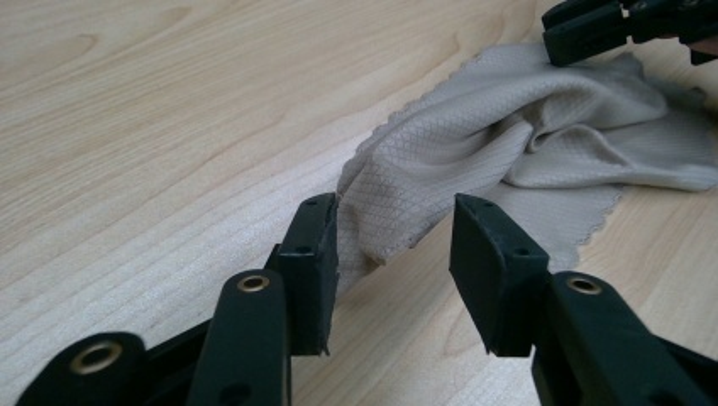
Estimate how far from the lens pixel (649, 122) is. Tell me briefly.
Its depth is about 22.5 cm.
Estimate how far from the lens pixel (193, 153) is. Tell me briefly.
Its depth is about 16.3 cm.
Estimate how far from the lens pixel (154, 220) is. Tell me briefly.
Its depth is about 14.5 cm.
